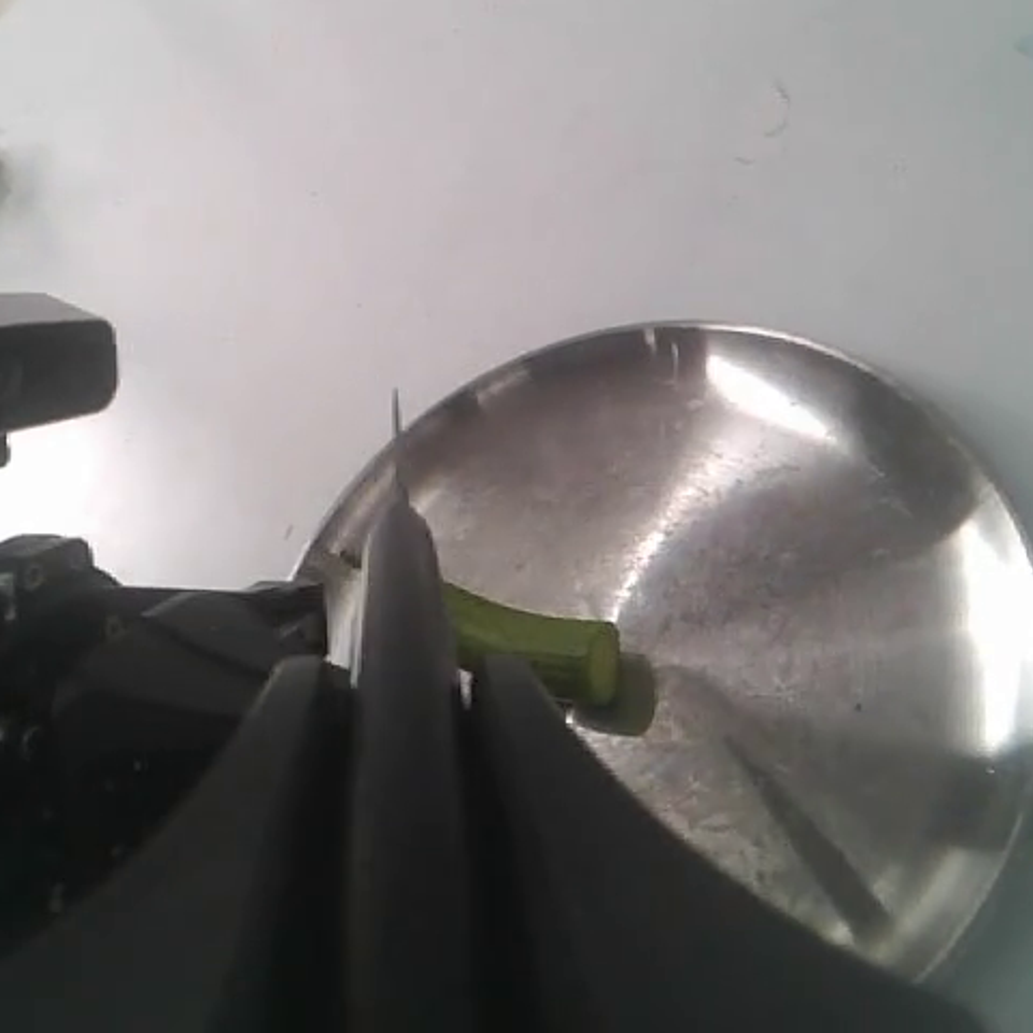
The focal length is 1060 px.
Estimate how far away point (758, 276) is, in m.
0.43
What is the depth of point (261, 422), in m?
0.53
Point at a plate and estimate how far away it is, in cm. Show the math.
Position in the image: (816, 571)
Endpoints: (563, 342), (1003, 867)
Size in pixels = sqrt((1003 - 563)^2 + (867 - 342)^2) = 685 px
Physical size ≈ 23.2 cm
Depth = focal length * physical size / size in pixels = 1060 * 23.2 / 685 = 35.9 cm
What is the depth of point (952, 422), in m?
0.34
